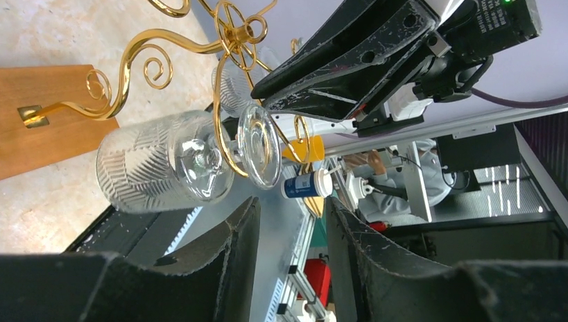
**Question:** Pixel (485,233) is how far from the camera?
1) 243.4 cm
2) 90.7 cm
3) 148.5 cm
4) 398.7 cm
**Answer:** 4

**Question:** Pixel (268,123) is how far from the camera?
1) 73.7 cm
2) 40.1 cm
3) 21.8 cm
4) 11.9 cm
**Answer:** 3

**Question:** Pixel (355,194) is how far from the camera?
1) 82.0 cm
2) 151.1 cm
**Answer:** 2

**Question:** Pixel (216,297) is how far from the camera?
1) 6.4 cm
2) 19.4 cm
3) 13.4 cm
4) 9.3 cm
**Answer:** 1

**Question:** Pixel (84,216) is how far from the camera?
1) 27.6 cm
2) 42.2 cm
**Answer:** 2

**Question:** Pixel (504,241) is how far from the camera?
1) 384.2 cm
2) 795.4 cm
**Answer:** 1

